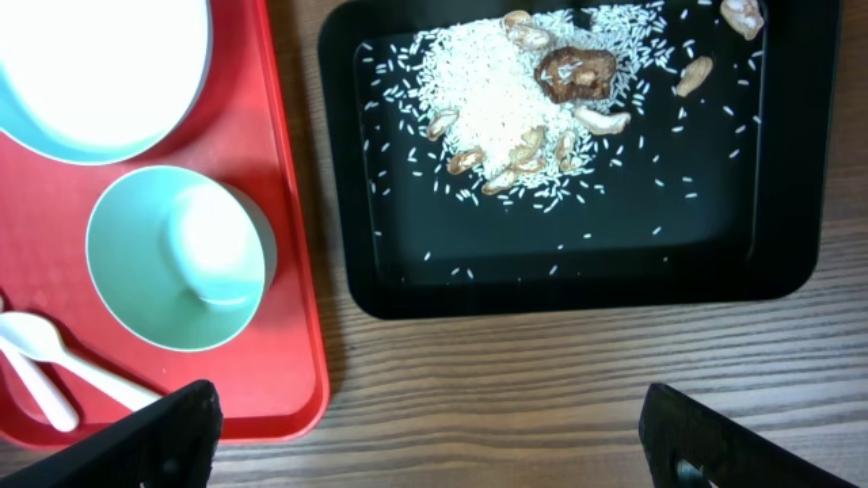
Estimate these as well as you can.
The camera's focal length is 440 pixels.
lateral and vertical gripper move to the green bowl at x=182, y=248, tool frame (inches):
7.2 left, 2.6 down
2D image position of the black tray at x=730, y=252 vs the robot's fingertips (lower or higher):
higher
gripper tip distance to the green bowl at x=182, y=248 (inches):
11.4
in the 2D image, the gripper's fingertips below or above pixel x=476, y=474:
above
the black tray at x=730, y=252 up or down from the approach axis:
down
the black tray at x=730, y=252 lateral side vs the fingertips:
right
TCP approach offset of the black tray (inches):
7.2
